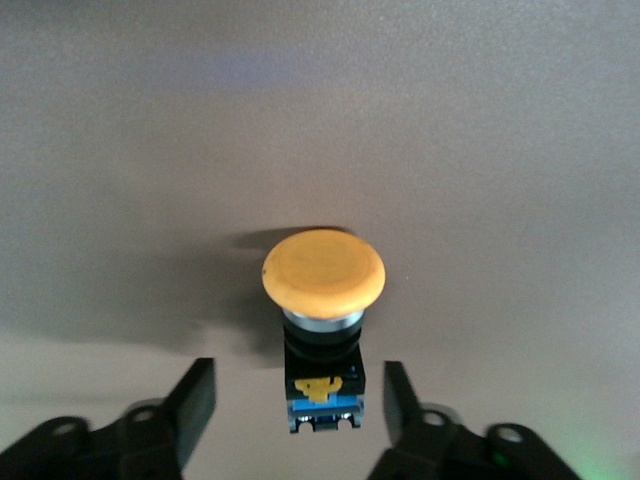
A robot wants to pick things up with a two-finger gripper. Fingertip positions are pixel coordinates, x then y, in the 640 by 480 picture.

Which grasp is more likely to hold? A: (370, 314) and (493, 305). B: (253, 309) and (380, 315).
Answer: B

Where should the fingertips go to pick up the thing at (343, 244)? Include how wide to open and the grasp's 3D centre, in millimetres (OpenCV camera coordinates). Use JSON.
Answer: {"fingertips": [[253, 318], [383, 311]], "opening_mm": 50, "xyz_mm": [-2, 27, 150]}

